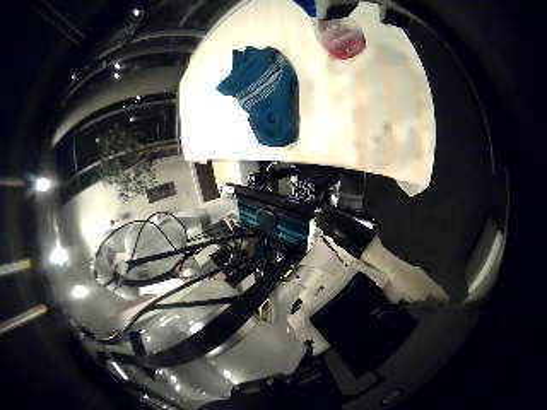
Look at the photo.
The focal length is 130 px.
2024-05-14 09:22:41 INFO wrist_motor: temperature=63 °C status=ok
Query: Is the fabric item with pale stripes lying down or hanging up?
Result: Lying down
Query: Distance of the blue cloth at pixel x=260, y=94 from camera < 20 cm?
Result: No
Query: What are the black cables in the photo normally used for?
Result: They are normally used to carry power or data between devices.
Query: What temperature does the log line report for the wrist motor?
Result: 63 °C
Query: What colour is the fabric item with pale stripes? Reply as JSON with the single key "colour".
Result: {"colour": "blue"}
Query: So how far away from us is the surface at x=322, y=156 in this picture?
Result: 30.6 cm
